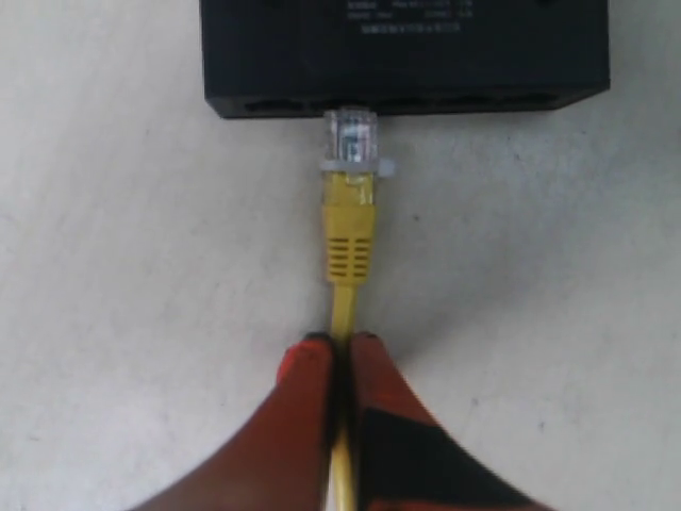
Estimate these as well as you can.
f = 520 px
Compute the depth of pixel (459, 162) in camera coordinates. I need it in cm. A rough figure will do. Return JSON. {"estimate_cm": 13}
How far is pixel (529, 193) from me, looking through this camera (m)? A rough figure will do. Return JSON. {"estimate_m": 0.13}
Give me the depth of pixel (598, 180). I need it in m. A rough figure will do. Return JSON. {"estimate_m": 0.13}
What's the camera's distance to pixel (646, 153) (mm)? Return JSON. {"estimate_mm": 132}
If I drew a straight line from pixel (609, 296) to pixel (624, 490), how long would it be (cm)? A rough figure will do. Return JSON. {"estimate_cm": 5}
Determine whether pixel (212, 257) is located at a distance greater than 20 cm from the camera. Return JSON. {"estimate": false}
